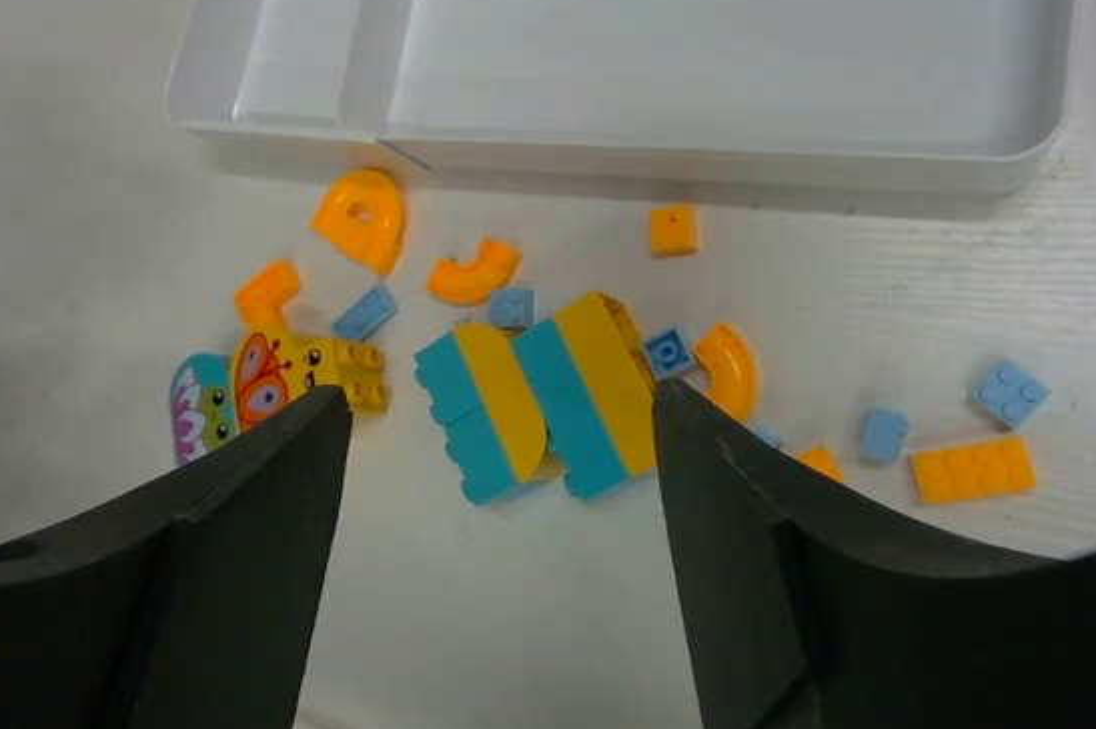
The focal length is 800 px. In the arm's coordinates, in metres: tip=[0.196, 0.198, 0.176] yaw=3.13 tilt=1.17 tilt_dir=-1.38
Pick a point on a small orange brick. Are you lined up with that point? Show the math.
Small orange brick: pixel (988, 469)
Where the gripper would land if lowered vertically: (705, 441)
Error right in the image ≈ 0.087 m
Error up in the image ≈ -0.012 m
Image right, in the arm's axes = (cos(yaw), sin(yaw)) = (cos(3.13), sin(3.13)) = (-1.000, 0.012)
Image up, in the arm's axes = (-sin(yaw), cos(yaw)) = (-0.012, -1.000)
Move = error right · image right + error up · image up = 0.087 · (-1.000, 0.012) + (-0.012) · (-0.012, -1.000) = (-0.087, 0.013) m
Target = tip + move = (0.196, 0.198) + (-0.087, 0.013) = (0.109, 0.211) m
Length of the move = √((-0.087)² + 0.013²) = 0.088 m
Lined up (within 0.02 m)? 0.088 ≥ 0.02, so no
